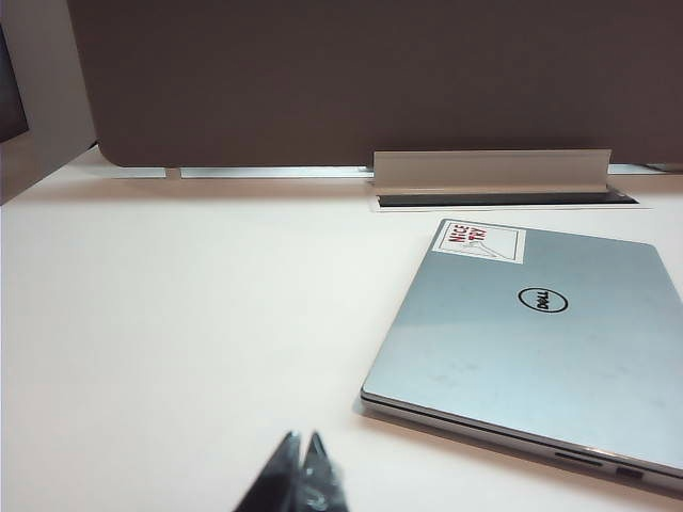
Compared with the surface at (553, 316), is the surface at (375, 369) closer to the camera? Yes.
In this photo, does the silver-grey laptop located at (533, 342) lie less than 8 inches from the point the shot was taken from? No.
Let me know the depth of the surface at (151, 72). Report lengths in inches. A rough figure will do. 28
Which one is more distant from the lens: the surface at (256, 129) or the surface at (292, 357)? surface at (256, 129)
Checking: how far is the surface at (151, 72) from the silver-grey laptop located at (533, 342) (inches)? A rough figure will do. 26
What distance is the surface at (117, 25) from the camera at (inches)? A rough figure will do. 27
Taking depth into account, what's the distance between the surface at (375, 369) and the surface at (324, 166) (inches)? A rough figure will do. 21
